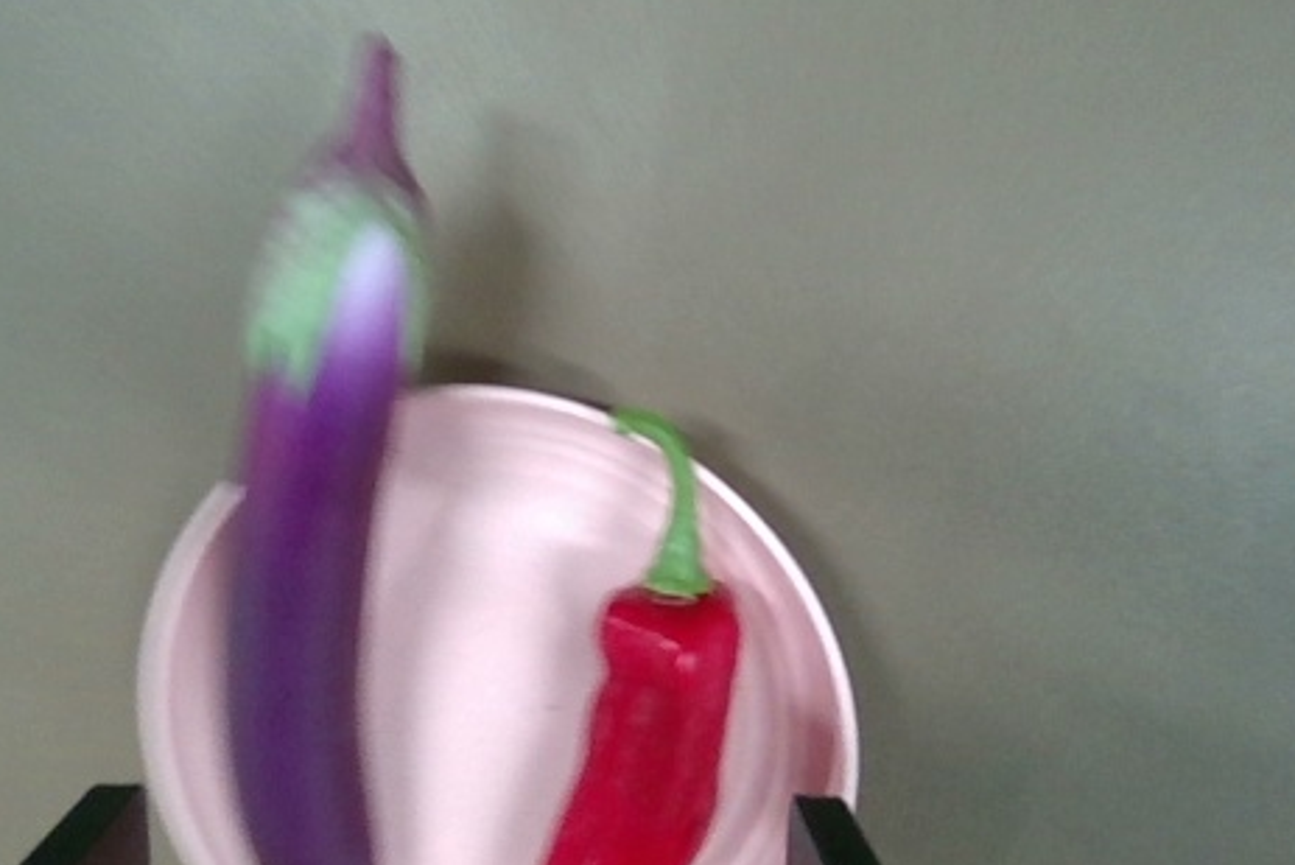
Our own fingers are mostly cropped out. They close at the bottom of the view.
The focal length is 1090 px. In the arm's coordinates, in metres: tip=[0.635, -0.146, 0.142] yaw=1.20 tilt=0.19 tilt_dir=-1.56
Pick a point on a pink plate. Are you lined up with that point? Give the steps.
Pink plate: at (518, 510)
Going straight down, the gripper lands at: (590, 591)
Error right in the image ≈ -0.019 m
Error up in the image ≈ 0.022 m
Image right, in the arm's axes = (cos(yaw), sin(yaw)) = (cos(1.20), sin(1.20)) = (0.362, 0.932)
Image up, in the arm's axes = (-sin(yaw), cos(yaw)) = (-0.932, 0.362)
Move = error right * image right + error up * image up = -0.019 * (0.362, 0.932) + 0.022 * (-0.932, 0.362) = (-0.027, -0.010) m
Target = tip + move = (0.635, -0.146) + (-0.027, -0.010) = (0.608, -0.156) m
Length of the move = sqrt((-0.027)^2 + (-0.010)^2) = 0.029 m
Lined up (within 0.02 m)? 0.029 >= 0.02, so no
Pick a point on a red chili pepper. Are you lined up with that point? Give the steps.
Red chili pepper: at (630, 832)
Going straight down, the gripper lands at: (590, 591)
Error right in the image ≈ 0.014 m
Error up in the image ≈ -0.055 m
Image right, in the arm's axes = (cos(yaw), sin(yaw)) = (cos(1.20), sin(1.20)) = (0.362, 0.932)
Image up, in the arm's axes = (-sin(yaw), cos(yaw)) = (-0.932, 0.362)
Move = error right * image right + error up * image up = 0.014 * (0.362, 0.932) + (-0.055) * (-0.932, 0.362) = (0.056, -0.007) m
Target = tip + move = (0.635, -0.146) + (0.056, -0.007) = (0.691, -0.153) m
Length of the move = sqrt(0.056^2 + (-0.007)^2) = 0.056 m
Lined up (within 0.02 m)? 0.056 >= 0.02, so no
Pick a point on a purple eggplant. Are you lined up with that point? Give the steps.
Purple eggplant: at (339, 278)
Going straight down, the gripper lands at: (590, 591)
Error right in the image ≈ -0.044 m
Error up in the image ≈ 0.087 m
Image right, in the arm's axes = (cos(yaw), sin(yaw)) = (cos(1.20), sin(1.20)) = (0.362, 0.932)
Image up, in the arm's axes = (-sin(yaw), cos(yaw)) = (-0.932, 0.362)
Move = error right * image right + error up * image up = -0.044 * (0.362, 0.932) + 0.087 * (-0.932, 0.362) = (-0.097, -0.010) m
Target = tip + move = (0.635, -0.146) + (-0.097, -0.010) = (0.538, -0.156) m
Length of the move = sqrt((-0.097)^2 + (-0.010)^2) = 0.098 m
Lined up (within 0.02 m)? 0.098 >= 0.02, so no
